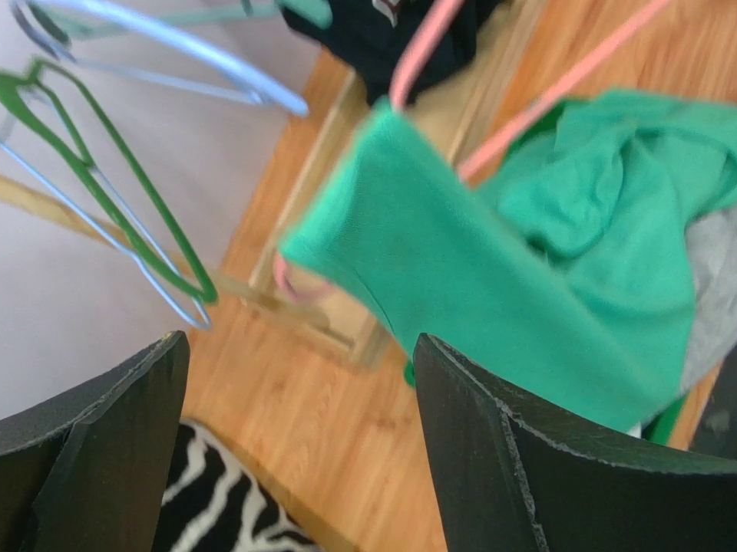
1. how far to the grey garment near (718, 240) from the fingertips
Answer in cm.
37.4 cm.
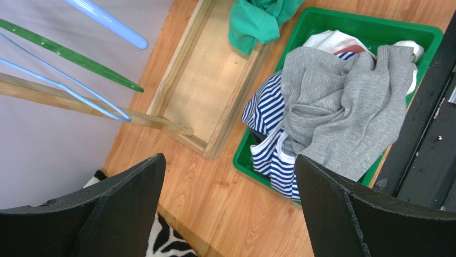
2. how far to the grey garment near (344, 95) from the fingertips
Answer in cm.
24.4 cm.
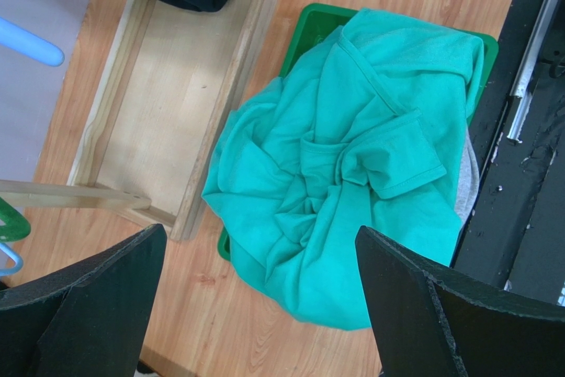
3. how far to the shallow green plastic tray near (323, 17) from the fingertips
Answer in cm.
41.6 cm.
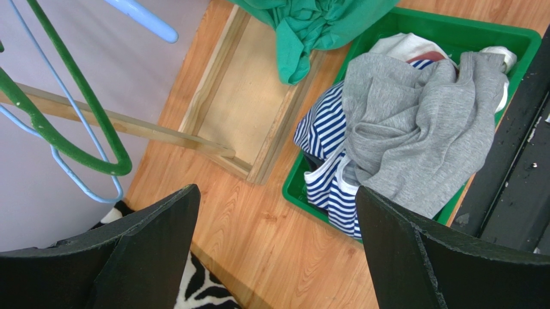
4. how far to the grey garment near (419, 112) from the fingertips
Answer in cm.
24.0 cm.
